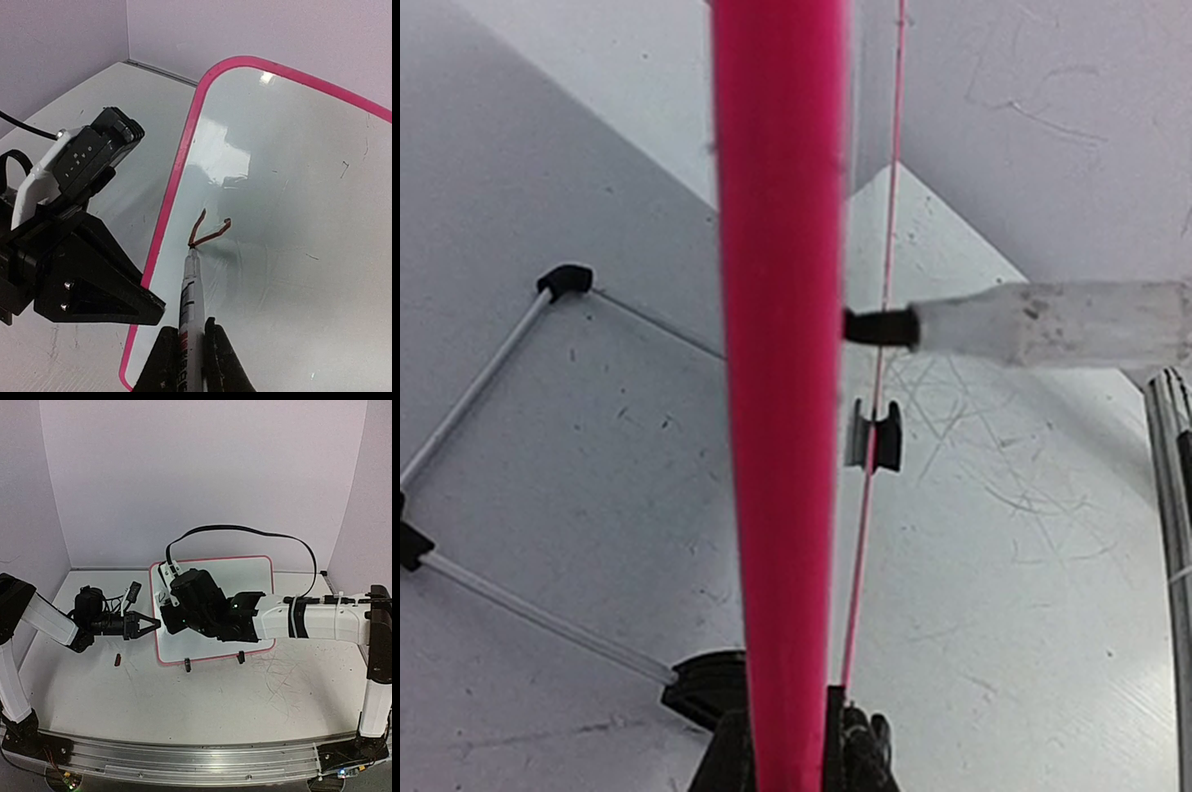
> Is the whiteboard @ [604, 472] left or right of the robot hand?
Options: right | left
left
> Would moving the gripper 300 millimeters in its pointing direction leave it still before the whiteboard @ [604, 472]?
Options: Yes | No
No
